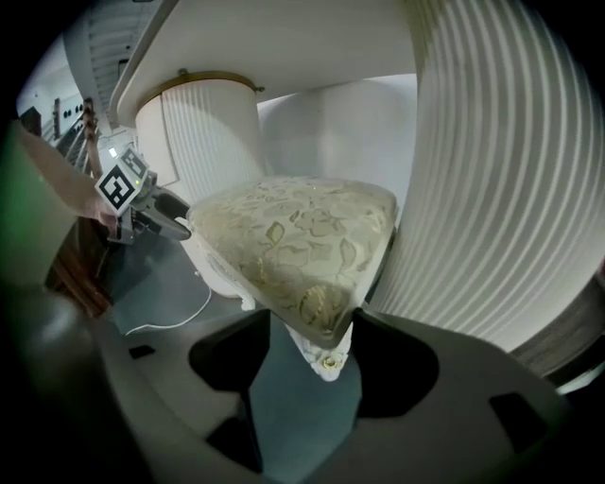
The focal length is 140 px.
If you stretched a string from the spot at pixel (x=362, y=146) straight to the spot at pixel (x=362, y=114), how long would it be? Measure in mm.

102 mm.

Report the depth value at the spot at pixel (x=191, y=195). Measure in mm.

284 mm.

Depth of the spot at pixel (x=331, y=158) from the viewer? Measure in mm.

486 mm.

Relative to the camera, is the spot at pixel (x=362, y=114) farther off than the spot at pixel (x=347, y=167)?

No.

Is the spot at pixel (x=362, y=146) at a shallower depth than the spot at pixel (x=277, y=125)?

Yes.

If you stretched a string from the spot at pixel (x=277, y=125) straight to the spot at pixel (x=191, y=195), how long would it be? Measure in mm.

441 mm.

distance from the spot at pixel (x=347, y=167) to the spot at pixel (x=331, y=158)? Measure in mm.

72 mm.

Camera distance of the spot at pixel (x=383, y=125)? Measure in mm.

327 mm.

